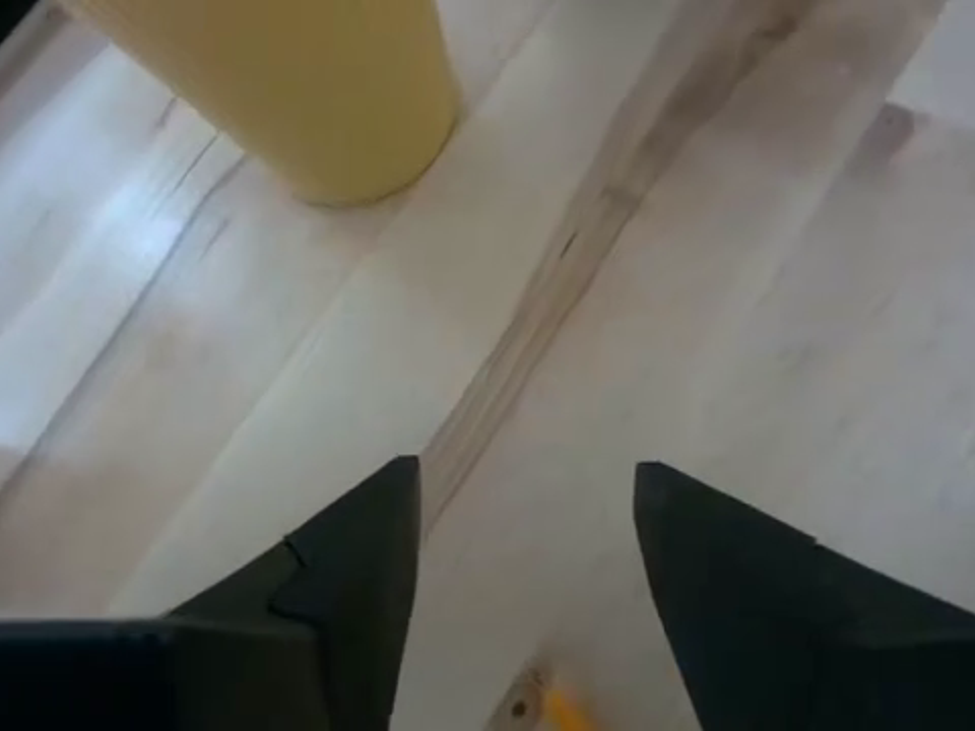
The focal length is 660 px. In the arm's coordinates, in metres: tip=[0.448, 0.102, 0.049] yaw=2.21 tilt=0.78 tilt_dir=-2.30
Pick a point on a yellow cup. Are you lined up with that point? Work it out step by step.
Yellow cup: at (315, 78)
Spot straight below the gripper: (547, 522)
Error right in the picture ≈ -0.036 m
Error up in the picture ≈ 0.077 m
Picture right, in the arm's axes = (cos(yaw), sin(yaw)) = (cos(2.21), sin(2.21)) = (-0.597, 0.803)
Picture up, in the arm's axes = (-sin(yaw), cos(yaw)) = (-0.803, -0.597)
Move = error right * picture right + error up * picture up = -0.036 * (-0.597, 0.803) + 0.077 * (-0.803, -0.597) = (-0.040, -0.075) m
Target = tip + move = (0.448, 0.102) + (-0.040, -0.075) = (0.408, 0.027) m
Distance to move = sqrt((-0.040)^2 + (-0.075)^2) = 0.085 m
Lined up (within 0.02 m)? 0.085 >= 0.02, so no
